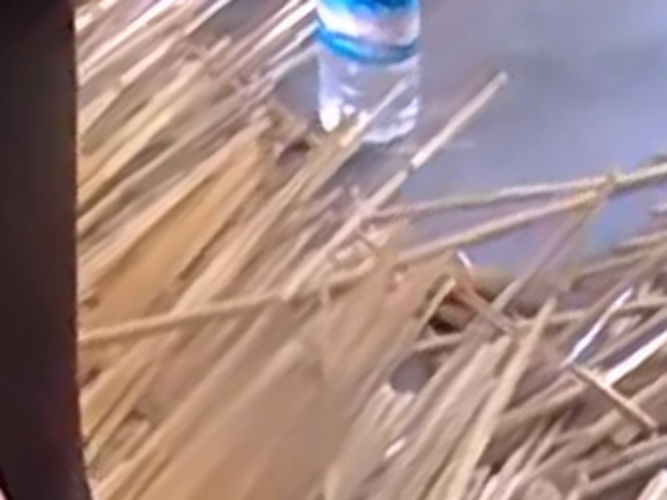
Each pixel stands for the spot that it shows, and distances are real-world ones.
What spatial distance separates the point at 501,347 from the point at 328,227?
164 millimetres

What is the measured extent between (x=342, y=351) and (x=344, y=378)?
1.3cm

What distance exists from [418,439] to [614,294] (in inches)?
6.02

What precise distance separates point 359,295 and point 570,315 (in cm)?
11.8

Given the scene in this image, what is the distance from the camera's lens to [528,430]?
73.4 centimetres

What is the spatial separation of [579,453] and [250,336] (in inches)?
6.41

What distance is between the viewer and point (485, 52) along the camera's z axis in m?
1.11

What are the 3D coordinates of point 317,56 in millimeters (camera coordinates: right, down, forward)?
(-10, -122, 959)

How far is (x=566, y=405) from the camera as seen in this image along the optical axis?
2.361 feet

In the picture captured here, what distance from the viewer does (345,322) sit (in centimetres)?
71.5

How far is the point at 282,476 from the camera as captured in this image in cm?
67.3

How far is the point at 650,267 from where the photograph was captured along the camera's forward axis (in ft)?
2.71

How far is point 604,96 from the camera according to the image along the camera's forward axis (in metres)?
1.04

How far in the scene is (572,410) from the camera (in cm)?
71.7

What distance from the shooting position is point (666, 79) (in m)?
1.05

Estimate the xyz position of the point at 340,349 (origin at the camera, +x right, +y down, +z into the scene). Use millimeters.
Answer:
(3, 45, 707)

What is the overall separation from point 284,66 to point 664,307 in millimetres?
309

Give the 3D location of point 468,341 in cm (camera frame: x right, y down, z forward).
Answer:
(6.6, 4.5, 74.6)
